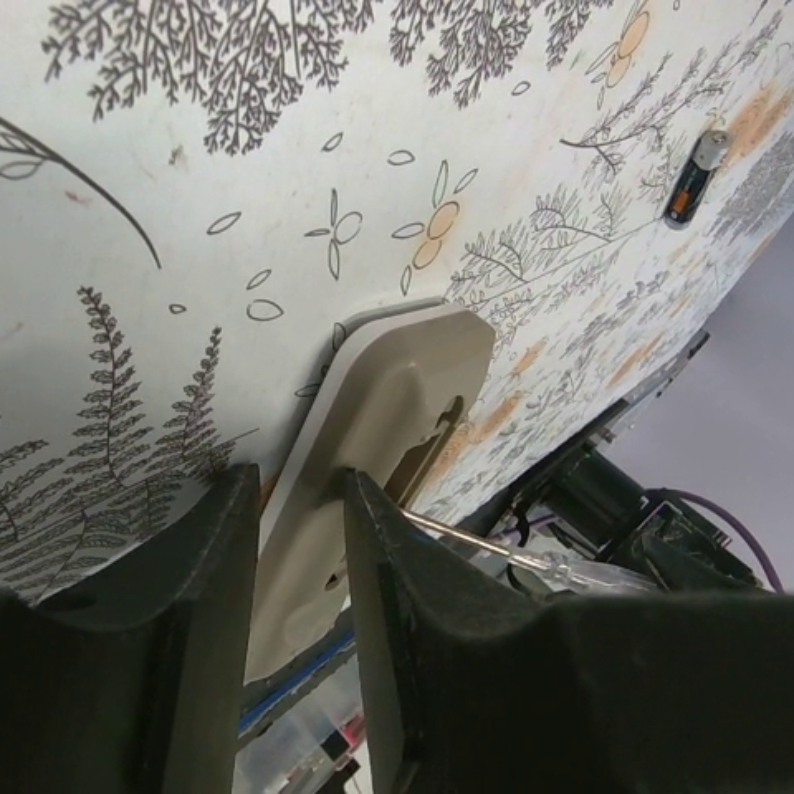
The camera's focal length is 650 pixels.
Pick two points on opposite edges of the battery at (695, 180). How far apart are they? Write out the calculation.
Real size ≈ 4.0 cm
Edge pixels: (672, 227), (720, 131)
Apparent size = sqrt((720 - 672)^2 + (227 - 131)^2) = 107 px
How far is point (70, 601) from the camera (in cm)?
7.3
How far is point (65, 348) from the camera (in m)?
0.088
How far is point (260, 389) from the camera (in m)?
0.130
